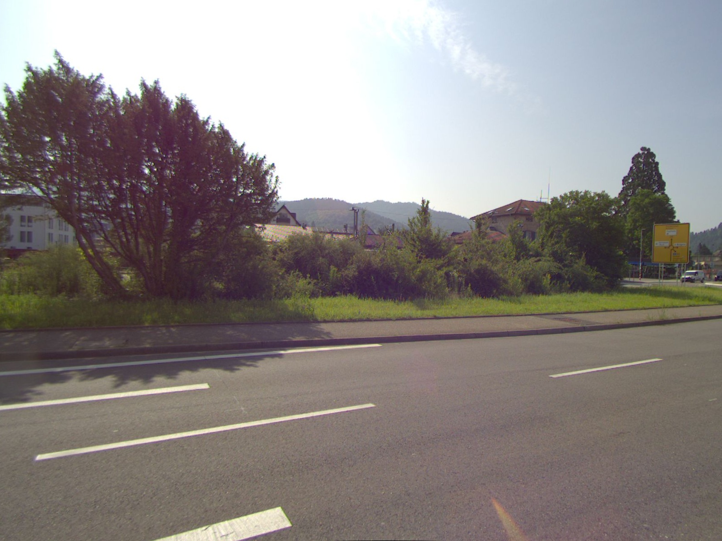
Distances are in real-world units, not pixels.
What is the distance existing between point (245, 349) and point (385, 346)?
2651 millimetres

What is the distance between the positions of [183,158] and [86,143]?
7.04ft

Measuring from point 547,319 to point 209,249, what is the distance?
10.1m

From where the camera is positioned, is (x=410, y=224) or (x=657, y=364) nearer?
(x=657, y=364)

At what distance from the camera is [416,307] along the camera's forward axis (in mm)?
13026

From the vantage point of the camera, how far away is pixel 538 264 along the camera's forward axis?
72.1 ft

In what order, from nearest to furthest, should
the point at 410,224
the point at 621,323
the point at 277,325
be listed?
the point at 277,325
the point at 621,323
the point at 410,224

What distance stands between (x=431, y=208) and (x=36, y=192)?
14676mm

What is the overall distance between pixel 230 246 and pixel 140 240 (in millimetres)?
3035

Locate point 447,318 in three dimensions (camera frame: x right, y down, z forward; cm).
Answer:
(235, 125, 1184)

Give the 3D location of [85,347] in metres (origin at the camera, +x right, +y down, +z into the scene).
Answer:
(-4.63, 1.26, 7.83)

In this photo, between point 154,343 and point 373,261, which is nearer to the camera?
point 154,343

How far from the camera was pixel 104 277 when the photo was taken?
12281mm

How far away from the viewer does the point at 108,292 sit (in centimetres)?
1274

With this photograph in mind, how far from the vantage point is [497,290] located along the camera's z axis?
18266mm

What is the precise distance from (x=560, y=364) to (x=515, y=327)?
4.02 metres

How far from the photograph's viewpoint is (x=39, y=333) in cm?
857

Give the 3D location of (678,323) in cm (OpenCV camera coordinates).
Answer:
(1013, 164, 1351)

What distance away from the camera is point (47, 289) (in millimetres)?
12597

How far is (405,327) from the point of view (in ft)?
34.1

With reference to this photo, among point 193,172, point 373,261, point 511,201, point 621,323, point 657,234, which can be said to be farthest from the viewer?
point 511,201

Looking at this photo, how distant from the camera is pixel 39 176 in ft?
37.9
